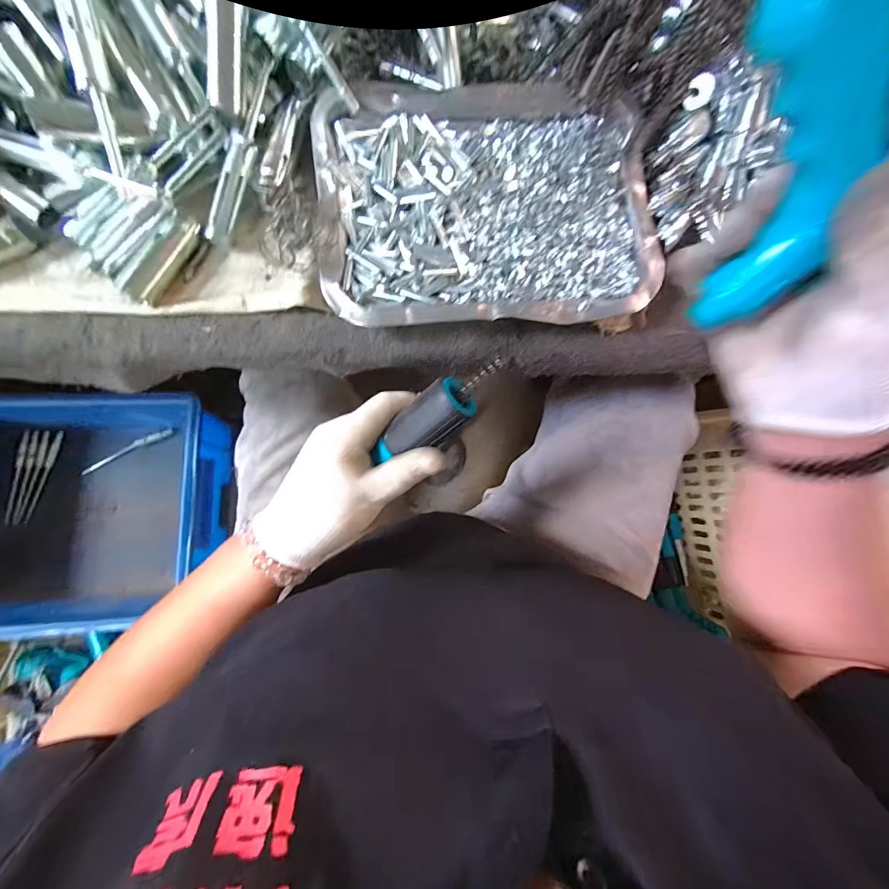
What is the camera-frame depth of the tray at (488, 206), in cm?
29.0
